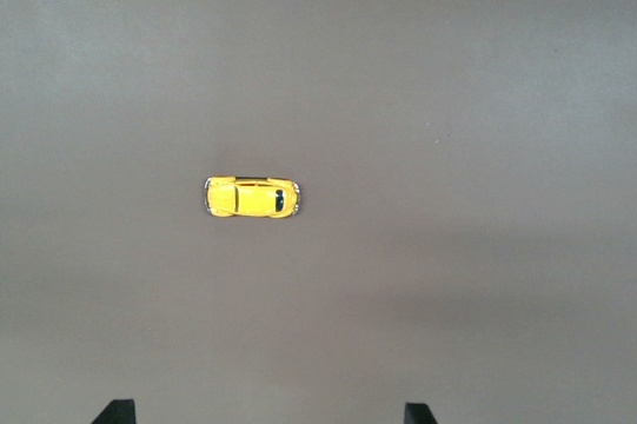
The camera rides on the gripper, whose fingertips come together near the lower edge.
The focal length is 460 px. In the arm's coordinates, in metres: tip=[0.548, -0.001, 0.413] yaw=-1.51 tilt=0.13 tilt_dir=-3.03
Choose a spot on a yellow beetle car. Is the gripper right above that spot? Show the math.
Yellow beetle car: at (250, 197)
Going straight down, the gripper lands at: (289, 215)
Error right in the picture: about -0.043 m
Error up in the picture: about 0.027 m
Picture right, in the arm's axes = (cos(yaw), sin(yaw)) = (cos(-1.51), sin(-1.51)) = (0.061, -0.998)
Picture up, in the arm's axes = (-sin(yaw), cos(yaw)) = (0.998, 0.061)
Move = error right * picture right + error up * picture up = -0.043 * (0.061, -0.998) + 0.027 * (0.998, 0.061) = (0.024, 0.045) m
Goal = tip + move = (0.548, -0.001) + (0.024, 0.045) = (0.572, 0.044) m
Length of the move = sqrt(0.024^2 + 0.045^2) = 0.051 m
Lined up (within 0.02 m)? 0.051 >= 0.02, so no
